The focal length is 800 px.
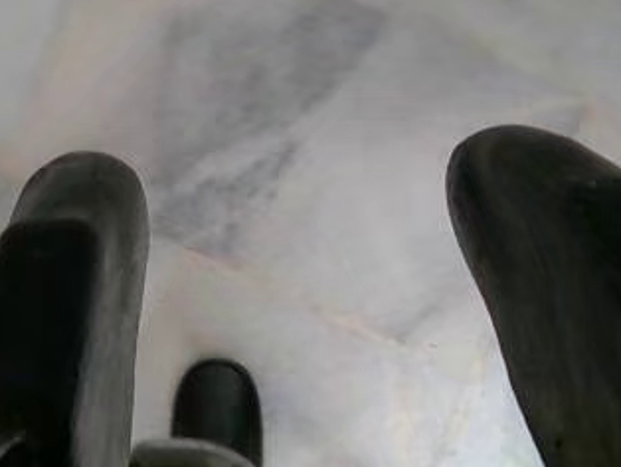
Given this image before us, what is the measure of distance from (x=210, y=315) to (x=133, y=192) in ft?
1.819

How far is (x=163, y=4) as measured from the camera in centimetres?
65.0

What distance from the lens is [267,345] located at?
643 mm

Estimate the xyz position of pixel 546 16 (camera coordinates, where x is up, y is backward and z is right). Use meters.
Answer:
(0.178, -0.671, 0.192)

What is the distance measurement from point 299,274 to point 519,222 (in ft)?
1.856

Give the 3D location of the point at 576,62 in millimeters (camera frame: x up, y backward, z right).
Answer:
(140, -670, 214)

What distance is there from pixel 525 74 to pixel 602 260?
63.0 centimetres

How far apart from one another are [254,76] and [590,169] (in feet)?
1.927

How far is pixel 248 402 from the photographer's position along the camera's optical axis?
624mm

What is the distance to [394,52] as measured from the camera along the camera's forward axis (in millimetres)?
663

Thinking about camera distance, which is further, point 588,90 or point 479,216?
point 588,90

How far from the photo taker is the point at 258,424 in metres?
0.630

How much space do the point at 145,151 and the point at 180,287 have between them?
0.377 ft

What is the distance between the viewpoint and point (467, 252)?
10.0 cm

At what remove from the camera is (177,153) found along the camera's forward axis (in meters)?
0.645

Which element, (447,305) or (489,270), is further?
(447,305)

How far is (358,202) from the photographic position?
655mm

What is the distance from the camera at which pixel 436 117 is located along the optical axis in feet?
2.172

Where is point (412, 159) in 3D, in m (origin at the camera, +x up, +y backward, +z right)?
(0.061, -0.660, 0.081)

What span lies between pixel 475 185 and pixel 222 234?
0.556 metres

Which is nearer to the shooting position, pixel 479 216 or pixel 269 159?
pixel 479 216
